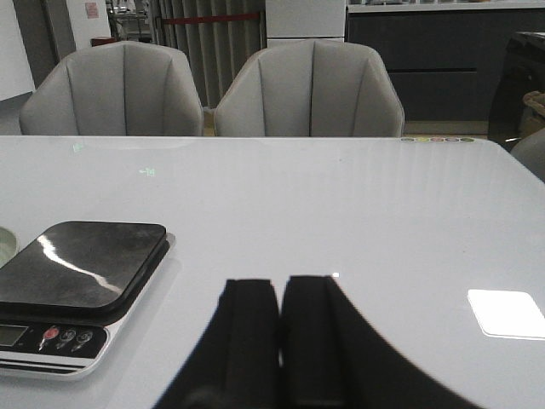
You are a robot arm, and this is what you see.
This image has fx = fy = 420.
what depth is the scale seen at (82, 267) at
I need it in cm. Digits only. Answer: 39.8
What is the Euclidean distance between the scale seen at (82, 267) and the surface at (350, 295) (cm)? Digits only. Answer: 25.7
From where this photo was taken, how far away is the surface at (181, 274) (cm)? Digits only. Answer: 44.4
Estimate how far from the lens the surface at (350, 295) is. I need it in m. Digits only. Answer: 0.408
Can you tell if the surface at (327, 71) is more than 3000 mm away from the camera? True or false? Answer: False
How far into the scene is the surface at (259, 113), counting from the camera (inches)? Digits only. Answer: 45.1
